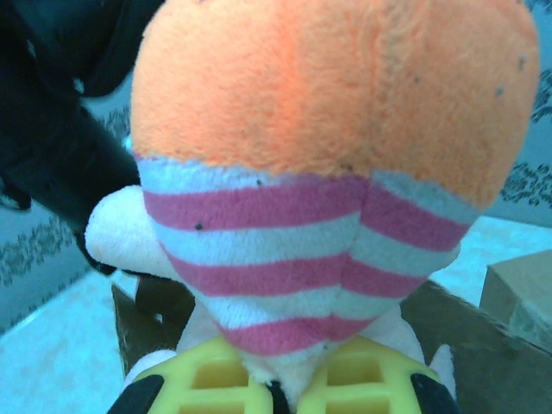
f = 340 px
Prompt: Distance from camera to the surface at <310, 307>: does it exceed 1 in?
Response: Yes.

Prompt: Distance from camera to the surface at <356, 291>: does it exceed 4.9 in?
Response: No.

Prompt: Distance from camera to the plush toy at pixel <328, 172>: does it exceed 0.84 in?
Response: Yes.

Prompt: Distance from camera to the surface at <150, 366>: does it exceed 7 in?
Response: No.

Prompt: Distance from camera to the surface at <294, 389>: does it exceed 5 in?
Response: No.

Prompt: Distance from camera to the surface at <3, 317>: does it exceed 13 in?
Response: Yes.

